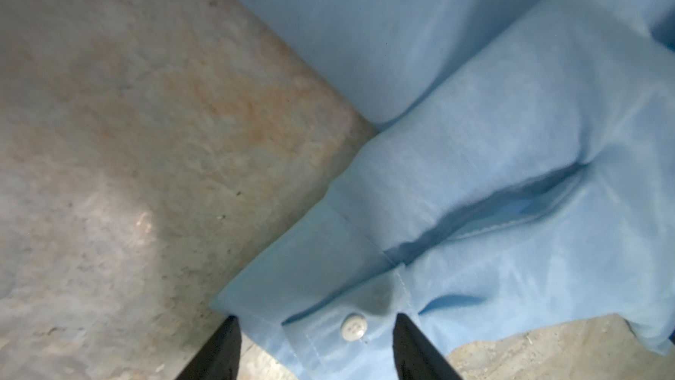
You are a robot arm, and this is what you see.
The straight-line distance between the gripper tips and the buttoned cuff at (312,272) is 0.7 in.
